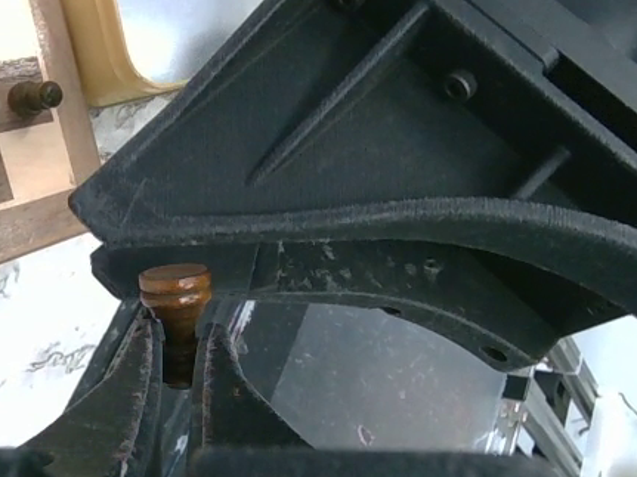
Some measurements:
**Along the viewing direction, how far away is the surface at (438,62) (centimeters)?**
13.0 centimeters, roughly.

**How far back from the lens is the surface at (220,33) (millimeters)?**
Roughly 406 millimeters from the viewpoint.

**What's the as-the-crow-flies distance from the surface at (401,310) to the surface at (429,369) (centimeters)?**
Estimated: 48.6 centimeters.

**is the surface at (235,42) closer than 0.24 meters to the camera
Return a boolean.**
True

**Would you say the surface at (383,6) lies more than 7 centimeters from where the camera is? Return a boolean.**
True

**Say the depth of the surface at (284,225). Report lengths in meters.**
Roughly 0.119 meters.

